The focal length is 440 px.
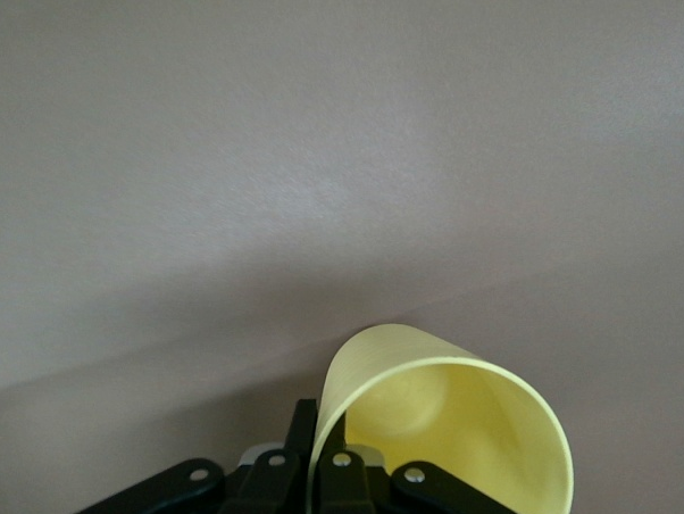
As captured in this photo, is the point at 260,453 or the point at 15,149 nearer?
the point at 260,453

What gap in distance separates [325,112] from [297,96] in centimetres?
1.5

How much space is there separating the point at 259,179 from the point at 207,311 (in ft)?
0.217

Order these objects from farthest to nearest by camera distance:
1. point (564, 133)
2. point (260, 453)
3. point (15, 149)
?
point (564, 133) → point (15, 149) → point (260, 453)

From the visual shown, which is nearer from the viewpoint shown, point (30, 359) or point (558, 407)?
point (30, 359)

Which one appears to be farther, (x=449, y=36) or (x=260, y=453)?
(x=449, y=36)

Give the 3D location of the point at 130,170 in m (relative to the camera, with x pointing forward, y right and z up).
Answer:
(0.199, -0.096, 0.039)

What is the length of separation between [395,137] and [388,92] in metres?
0.021

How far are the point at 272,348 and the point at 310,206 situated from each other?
70 millimetres

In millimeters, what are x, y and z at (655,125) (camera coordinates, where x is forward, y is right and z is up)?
(224, 162, 68)

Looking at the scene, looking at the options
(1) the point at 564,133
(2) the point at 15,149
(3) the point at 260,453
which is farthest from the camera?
(1) the point at 564,133

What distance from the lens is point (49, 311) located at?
0.199 metres

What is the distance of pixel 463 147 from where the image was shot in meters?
0.214

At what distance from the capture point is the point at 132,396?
205 millimetres

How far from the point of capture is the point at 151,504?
0.098 metres

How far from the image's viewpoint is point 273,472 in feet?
0.368

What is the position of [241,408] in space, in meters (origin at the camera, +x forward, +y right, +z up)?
(0.211, -0.048, -0.073)

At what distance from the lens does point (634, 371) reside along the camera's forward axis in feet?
0.757

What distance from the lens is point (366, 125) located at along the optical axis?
20.9 cm

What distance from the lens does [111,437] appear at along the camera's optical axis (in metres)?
0.204

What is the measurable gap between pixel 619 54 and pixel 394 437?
8.77 inches

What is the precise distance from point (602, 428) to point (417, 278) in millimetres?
131

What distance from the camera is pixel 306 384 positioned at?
0.701ft
